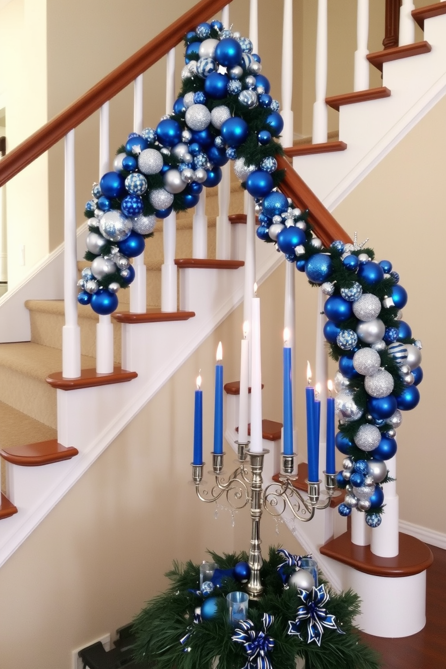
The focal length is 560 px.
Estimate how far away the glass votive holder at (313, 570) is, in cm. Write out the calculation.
Opposite edges: (300, 560), (318, 583)
Physical size ≈ 6.2 cm
Apparent size = √((318 - 300)² + (583 - 560)²) = 29 px
Depth = focal length · physical size / apparent size = 560 · 6.2 / 29 = 119.7 cm
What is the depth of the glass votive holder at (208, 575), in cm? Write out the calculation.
Opposite edges: (213, 562), (201, 591)
Physical size ≈ 7.0 cm
Apparent size = √((213 - 201)² + (591 - 562)²) = 31 px
Depth = focal length · physical size / apparent size = 560 · 7.0 / 31 = 126.5 cm
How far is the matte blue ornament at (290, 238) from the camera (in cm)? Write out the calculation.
Opposite edges: (277, 240), (306, 240)
Physical size ≈ 6.6 cm
Apparent size = 306 - 277 = 29 px
Depth = focal length · physical size / apparent size = 560 · 6.6 / 29 = 127.4 cm
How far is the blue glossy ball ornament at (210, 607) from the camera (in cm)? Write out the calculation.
Opposite edges: (209, 597), (209, 619)
Physical size ≈ 4.5 cm
Apparent size = 619 - 597 = 22 px
Depth = focal length · physical size / apparent size = 560 · 4.5 / 22 = 114.5 cm
